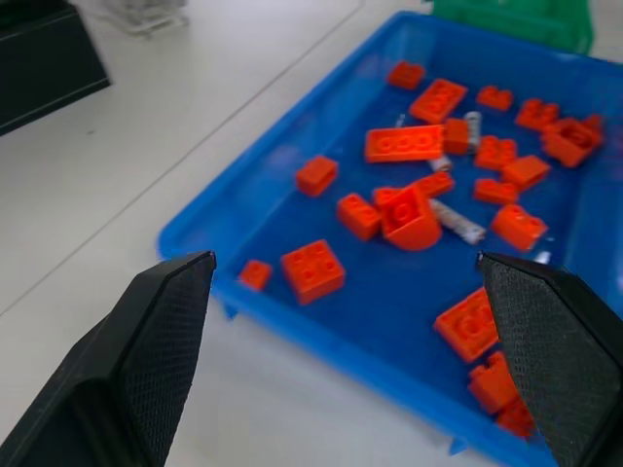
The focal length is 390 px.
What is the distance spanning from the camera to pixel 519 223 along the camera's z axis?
264 mm

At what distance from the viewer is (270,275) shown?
0.825ft

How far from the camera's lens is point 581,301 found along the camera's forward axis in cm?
6.6

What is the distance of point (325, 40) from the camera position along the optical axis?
0.453 m

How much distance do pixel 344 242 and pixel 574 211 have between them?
0.578 feet

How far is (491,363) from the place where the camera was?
8.30 inches

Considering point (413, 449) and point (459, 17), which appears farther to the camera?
point (459, 17)

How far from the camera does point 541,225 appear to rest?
26.1cm

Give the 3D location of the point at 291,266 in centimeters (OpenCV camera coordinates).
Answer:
(-1.3, 1.9, 24.4)

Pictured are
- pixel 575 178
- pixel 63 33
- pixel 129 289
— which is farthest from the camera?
pixel 63 33

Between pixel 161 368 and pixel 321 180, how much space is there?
237 mm

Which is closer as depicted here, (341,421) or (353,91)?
(341,421)

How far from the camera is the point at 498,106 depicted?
364 mm

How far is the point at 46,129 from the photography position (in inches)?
13.71

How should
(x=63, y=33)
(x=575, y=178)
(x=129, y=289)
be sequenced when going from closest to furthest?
(x=129, y=289), (x=575, y=178), (x=63, y=33)

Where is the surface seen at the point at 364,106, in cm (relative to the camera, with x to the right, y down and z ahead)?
(4.9, -12.4, 36.4)

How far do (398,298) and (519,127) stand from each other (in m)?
0.220

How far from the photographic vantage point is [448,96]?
35.7cm

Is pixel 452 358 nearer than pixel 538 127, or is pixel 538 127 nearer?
pixel 452 358

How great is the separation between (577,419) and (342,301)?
18.0 cm

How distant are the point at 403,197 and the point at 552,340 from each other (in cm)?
20.1

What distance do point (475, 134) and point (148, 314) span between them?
12.65 inches

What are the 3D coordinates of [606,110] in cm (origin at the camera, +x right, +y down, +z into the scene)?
(25.7, -11.0, 32.9)
